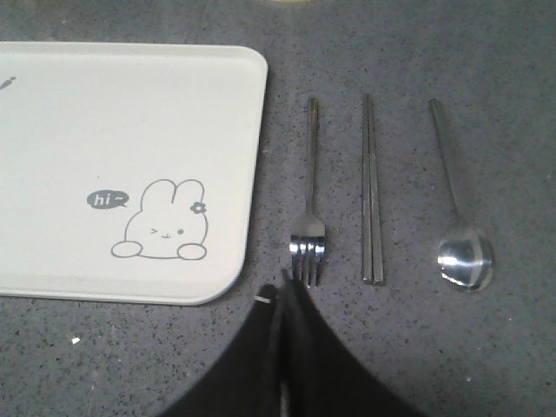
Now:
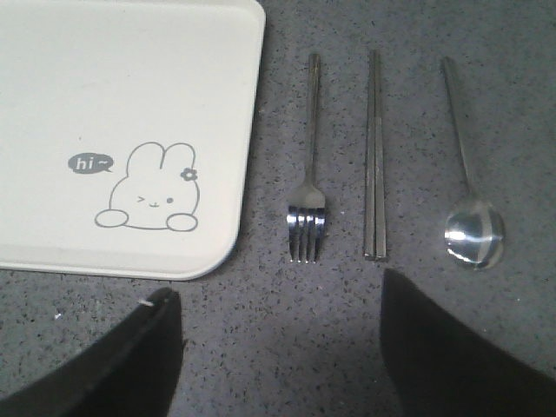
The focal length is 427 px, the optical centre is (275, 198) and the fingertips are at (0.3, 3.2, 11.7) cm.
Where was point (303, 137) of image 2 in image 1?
[303, 172]
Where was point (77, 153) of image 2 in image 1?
[95, 190]
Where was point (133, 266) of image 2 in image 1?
[146, 292]
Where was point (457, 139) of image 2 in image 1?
[446, 172]
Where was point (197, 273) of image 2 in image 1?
[206, 298]
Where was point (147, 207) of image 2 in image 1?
[159, 238]
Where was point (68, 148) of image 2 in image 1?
[87, 186]
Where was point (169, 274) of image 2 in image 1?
[180, 299]
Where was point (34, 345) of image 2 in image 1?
[53, 368]
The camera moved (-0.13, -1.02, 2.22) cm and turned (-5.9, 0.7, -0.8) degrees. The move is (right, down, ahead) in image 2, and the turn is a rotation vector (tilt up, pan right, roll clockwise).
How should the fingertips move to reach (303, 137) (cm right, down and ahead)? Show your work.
Match in image 1: (303, 172)
Lens distortion: small
Without the rotation = (303, 172) rotated by (5.9, -0.7, 0.8) degrees = (299, 128)
Parallax in y = 128 - 137 = -9 px, too small to triangulate
Depth ≈ 31.6 cm
Right of the camera = (x - centre x) × depth / focal length = (303 - 275) × 31.6 / 427 = 2.1 cm
Down from the camera = (y - centre y) × depth / focal length = (137 - 198) × 31.6 / 427 = -4.5 cm
From the fingertips = (right, down, depth) - fingertips = (2.1, -4.5, 31.6) - (0.3, 3.2, 11.7) = (1.8, -7.7, 19.9) cm
If I closed now, would that point be between the fingertips? no
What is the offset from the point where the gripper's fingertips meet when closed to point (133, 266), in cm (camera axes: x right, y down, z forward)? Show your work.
Match in image 1: (146, 292)
Lens distortion: small
Without the rotation = (146, 292) rotated by (5.9, -0.7, 0.8) degrees = (142, 245)
Parallax in y = 245 - 266 = -21 px
Pixels from centre = 245 - 198 = 47 px
Depth = (focal length × move down - pixels from centre × move ahead) / parallax = (427 × (-1.02) - 47 × 2.22) / (-21) = (-435.54 - 104.34) / (-21) = -539.88 / (-21) = 25.7 cm
Right of the camera = (x - centre x) × depth / focal length = (133 - 275) × 25.7 / 427 = -8.5 cm
Down from the camera = (y - centre y) × depth / focal length = (266 - 198) × 25.7 / 427 = 4.1 cm
From the fingertips = (right, down, depth) - fingertips = (-8.5, 4.1, 25.7) - (0.3, 3.2, 11.7) = (-8.8, 0.9, 14.0) cm
If I closed now, would that point be between the fingertips? no
